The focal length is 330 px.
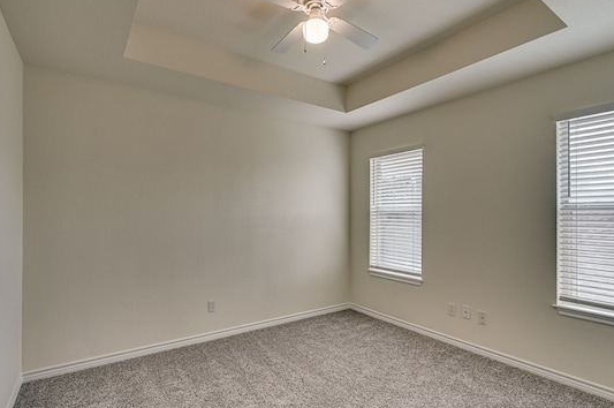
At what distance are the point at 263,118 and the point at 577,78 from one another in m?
2.87

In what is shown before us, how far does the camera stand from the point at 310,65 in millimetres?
3214

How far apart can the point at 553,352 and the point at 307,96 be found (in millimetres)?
3121

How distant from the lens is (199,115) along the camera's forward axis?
3404 mm

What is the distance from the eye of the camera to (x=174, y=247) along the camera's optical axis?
322 cm

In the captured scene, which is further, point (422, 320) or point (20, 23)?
point (422, 320)

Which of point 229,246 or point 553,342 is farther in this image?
point 229,246

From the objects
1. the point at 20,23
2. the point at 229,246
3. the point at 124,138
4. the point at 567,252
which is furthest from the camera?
the point at 229,246

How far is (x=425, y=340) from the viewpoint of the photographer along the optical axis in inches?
131

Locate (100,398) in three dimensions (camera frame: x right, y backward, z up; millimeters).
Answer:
(-1445, -2318, -1364)

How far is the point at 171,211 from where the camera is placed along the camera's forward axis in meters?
3.21

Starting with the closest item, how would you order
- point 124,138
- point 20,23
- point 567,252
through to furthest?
point 20,23 → point 567,252 → point 124,138

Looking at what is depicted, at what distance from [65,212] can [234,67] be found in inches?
73.0

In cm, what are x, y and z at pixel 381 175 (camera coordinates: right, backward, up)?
(95, -417, 35)

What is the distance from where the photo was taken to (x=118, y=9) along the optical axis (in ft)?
6.49

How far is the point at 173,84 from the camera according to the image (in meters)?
3.01

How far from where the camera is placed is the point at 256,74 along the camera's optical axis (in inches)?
123

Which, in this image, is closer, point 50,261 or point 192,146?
point 50,261

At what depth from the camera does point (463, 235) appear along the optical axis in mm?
3176

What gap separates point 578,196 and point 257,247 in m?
2.97

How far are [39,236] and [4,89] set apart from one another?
3.69ft

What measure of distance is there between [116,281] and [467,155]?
3.41 meters

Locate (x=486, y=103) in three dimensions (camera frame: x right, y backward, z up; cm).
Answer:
(165, -303, 92)
